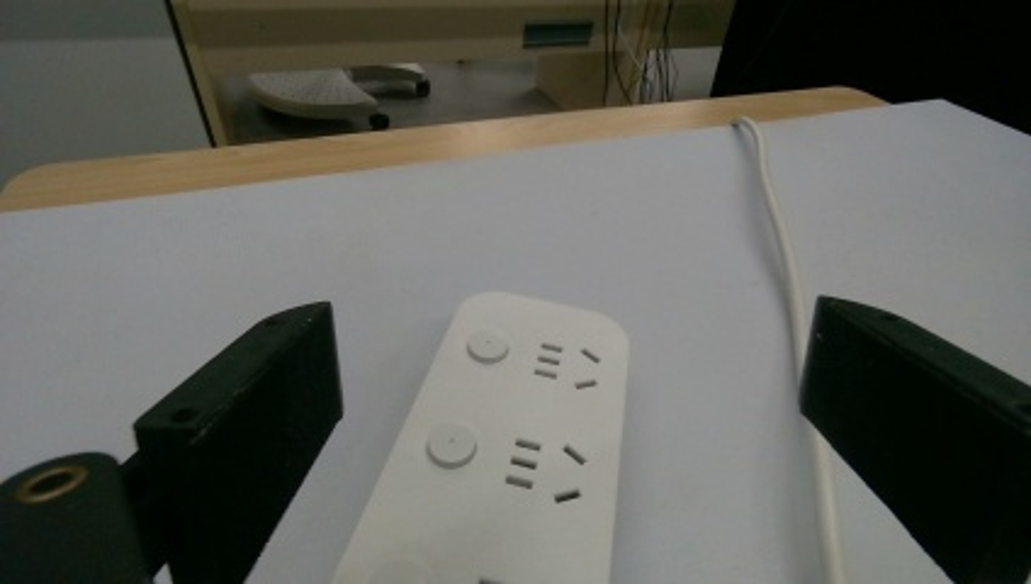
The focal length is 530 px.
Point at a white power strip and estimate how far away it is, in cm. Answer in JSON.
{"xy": [492, 504], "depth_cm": 14.5}
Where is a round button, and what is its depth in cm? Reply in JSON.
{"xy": [453, 441], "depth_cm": 15.7}
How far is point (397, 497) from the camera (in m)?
0.144
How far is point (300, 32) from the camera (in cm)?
120.2
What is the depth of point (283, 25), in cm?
117.9
